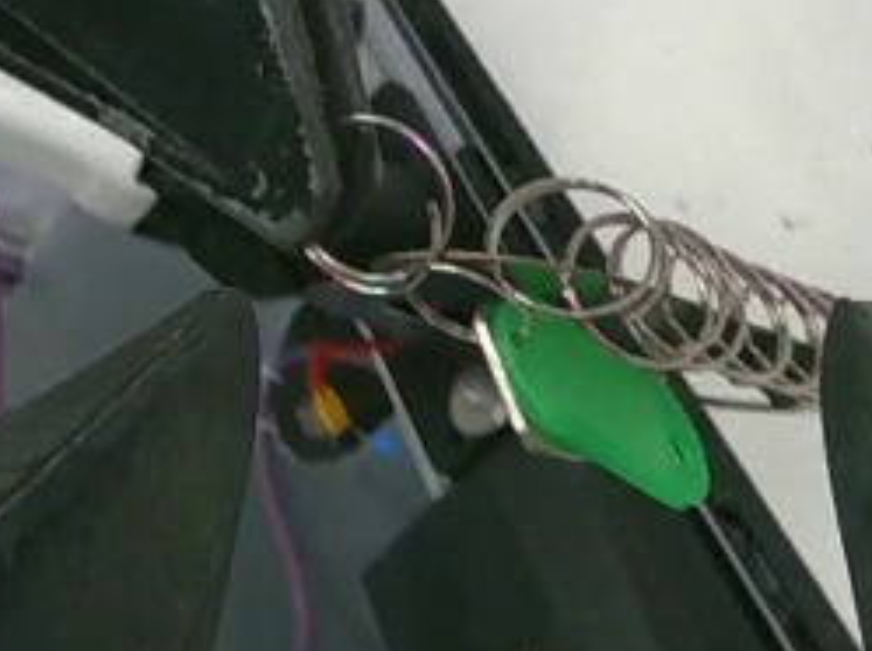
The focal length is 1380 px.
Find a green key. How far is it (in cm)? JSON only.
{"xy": [583, 404], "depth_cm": 18.7}
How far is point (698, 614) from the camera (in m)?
0.454
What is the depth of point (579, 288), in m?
0.189
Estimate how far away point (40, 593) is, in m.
0.087
